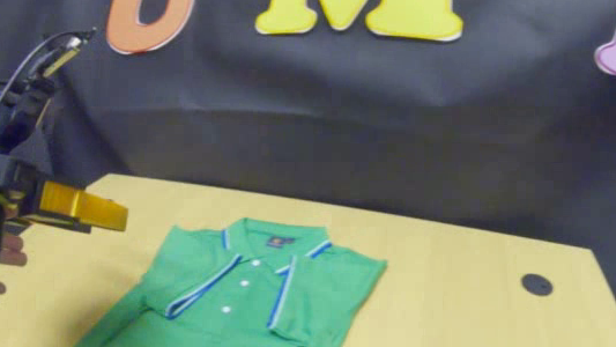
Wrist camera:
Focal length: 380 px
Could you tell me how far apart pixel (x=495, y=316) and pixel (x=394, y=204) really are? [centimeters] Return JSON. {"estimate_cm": 31.9}
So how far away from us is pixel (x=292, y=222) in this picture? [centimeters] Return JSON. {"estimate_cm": 65.5}
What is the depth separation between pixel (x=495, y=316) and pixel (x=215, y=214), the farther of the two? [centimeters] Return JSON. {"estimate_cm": 29.4}
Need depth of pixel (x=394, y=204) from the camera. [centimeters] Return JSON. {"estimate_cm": 67.4}
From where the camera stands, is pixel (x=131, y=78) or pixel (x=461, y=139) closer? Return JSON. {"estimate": "pixel (x=461, y=139)"}
